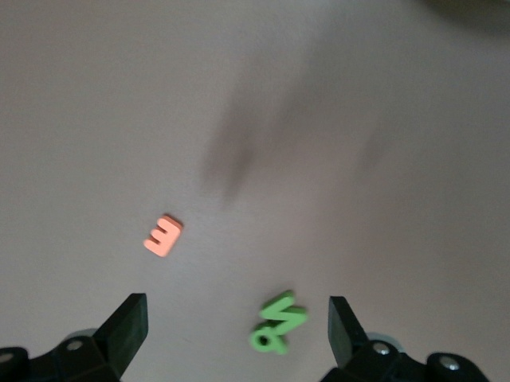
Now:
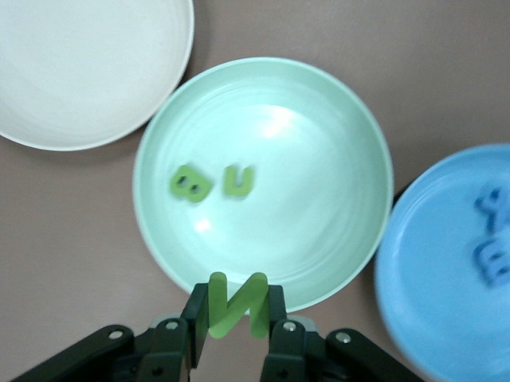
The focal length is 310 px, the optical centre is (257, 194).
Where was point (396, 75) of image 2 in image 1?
out of view
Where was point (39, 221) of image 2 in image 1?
out of view
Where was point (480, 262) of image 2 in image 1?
out of view
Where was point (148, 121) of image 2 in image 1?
out of view
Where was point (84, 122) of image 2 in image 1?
out of view
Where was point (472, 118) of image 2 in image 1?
out of view
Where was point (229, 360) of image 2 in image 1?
[483, 117]
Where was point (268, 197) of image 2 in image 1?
out of view
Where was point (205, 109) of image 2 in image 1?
out of view
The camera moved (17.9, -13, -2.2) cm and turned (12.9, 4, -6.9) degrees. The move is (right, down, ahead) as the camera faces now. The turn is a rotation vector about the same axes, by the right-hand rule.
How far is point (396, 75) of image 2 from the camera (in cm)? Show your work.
In image 1: out of view, so can't triangulate
Estimated depth ~ 26.4 cm
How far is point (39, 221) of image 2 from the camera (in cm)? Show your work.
In image 1: out of view, so can't triangulate
Estimated depth ~ 26.4 cm
